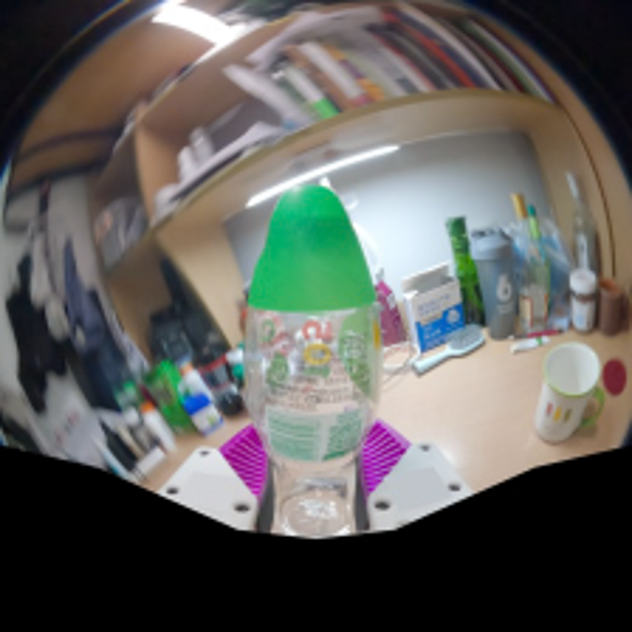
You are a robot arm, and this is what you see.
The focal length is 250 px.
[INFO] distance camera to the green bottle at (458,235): 17 inches.
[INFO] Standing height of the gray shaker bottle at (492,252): 8 inches.
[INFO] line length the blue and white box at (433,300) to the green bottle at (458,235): 6 inches.
